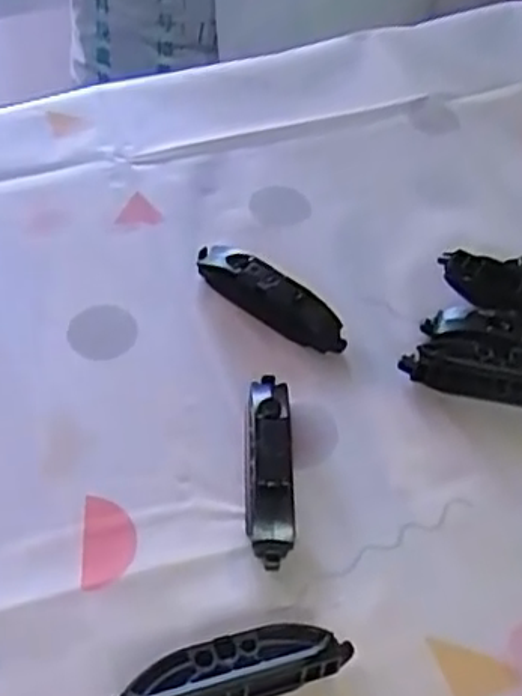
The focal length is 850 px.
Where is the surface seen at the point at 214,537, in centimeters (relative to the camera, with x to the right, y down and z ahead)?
(-1.8, 7.4, 33.3)

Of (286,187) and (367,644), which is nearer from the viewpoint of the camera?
(367,644)

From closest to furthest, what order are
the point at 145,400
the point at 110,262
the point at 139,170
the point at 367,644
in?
the point at 367,644
the point at 145,400
the point at 110,262
the point at 139,170

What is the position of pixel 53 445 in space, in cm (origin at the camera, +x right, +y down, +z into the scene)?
(-8.7, 4.1, 35.0)

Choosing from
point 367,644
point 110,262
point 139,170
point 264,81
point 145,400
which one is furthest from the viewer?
point 264,81

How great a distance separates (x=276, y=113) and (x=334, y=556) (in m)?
0.264

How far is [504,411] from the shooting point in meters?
0.378

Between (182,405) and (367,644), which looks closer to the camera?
(367,644)

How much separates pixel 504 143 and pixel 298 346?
0.641ft

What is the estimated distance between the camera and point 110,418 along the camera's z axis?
0.361 metres

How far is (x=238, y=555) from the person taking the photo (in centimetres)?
32.8

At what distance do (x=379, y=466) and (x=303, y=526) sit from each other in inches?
1.65

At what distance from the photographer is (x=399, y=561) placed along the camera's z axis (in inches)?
12.86

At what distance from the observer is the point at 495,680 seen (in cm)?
30.3

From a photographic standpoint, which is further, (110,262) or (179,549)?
(110,262)

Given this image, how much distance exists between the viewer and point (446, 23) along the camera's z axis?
54.4 cm

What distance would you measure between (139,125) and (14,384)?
178mm

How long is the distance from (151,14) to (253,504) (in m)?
0.743

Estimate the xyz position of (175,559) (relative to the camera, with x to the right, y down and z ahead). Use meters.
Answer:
(-0.033, 0.081, 0.325)

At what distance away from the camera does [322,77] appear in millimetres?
510

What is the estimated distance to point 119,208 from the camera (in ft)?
1.410

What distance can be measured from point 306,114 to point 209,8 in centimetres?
49.1

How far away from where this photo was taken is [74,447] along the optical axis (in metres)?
0.351
